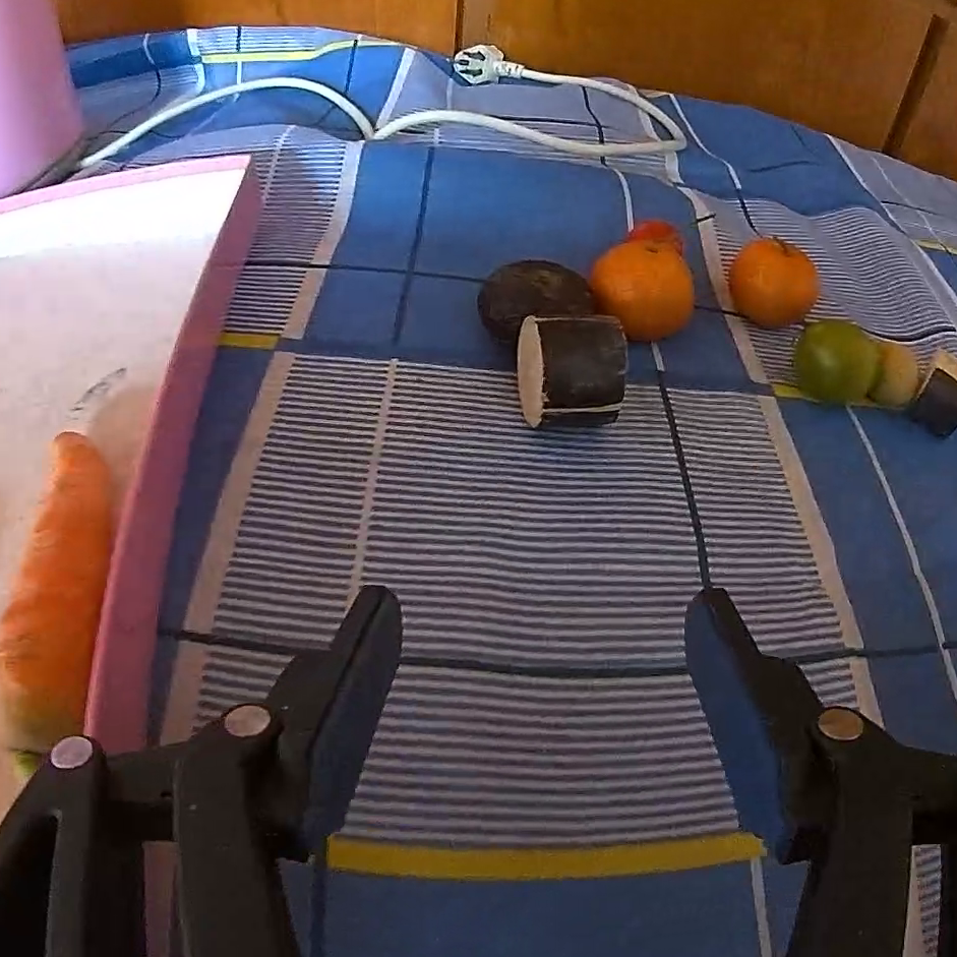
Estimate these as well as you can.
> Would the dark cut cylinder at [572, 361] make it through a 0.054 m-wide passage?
Yep
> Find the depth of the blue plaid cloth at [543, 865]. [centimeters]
The depth is 10.8 cm.
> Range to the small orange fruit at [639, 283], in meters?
I'd estimate 0.217 m.
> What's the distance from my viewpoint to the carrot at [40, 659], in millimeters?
Roughly 89 mm.
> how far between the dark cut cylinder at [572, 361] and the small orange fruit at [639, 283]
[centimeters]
roughly 6.0 cm
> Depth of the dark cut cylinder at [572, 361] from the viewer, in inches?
I'd say 6.9 in.
